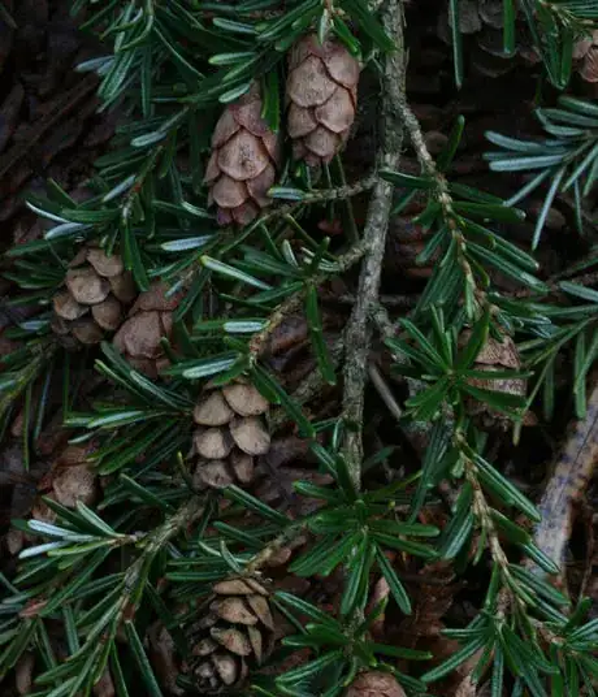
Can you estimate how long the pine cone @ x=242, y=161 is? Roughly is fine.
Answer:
0.02 m
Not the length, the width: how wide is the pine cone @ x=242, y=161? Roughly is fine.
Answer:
0.01 m
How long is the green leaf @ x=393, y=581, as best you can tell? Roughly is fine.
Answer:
0.01 m
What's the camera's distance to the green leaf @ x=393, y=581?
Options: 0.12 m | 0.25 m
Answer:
0.25 m
